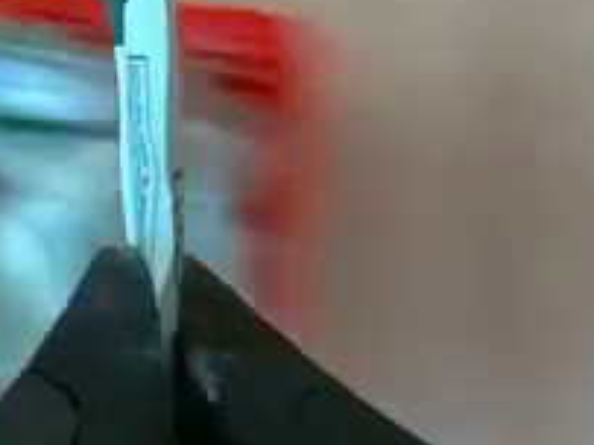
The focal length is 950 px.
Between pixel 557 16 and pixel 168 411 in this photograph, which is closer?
pixel 168 411

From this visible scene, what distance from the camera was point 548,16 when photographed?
0.227m

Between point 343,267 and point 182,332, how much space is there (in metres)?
0.152

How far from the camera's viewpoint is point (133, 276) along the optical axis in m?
0.101

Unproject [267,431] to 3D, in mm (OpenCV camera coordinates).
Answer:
(-2, 15, 70)

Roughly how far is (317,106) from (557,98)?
0.173 ft

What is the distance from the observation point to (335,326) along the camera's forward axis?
0.241 metres

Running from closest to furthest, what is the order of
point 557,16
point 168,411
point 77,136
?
point 168,411 < point 77,136 < point 557,16

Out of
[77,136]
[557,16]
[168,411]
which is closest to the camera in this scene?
[168,411]

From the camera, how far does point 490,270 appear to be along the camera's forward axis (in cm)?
23.5

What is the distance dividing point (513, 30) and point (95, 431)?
0.599ft

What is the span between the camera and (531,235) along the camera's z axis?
232mm

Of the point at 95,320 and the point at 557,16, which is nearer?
the point at 95,320

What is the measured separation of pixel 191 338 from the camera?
8.7 centimetres

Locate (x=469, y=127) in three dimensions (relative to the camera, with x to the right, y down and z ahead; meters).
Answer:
(0.038, -0.022, 0.232)

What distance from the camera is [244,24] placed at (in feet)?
0.655

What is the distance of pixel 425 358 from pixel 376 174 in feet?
0.147

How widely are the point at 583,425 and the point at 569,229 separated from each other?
44mm

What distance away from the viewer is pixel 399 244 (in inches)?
9.33

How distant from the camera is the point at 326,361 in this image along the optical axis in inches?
9.54

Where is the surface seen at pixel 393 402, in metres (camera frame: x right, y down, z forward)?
(0.021, 0.042, 0.241)
